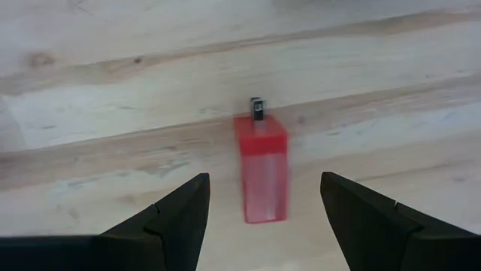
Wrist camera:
Operator: How much jaw opening does the red translucent stick require? In centimetres, please. A rough figure will do.
Robot: In reality, the red translucent stick is 3 cm wide.
Operator: real length of the red translucent stick? In centimetres, please. A rough figure will do.
Robot: The object referred to as the red translucent stick is roughly 8 cm long.
Operator: So how far away from us is the red translucent stick in this picture? In centimetres, please. A rough figure will do.
Robot: The red translucent stick appears at a camera distance of 13 cm.
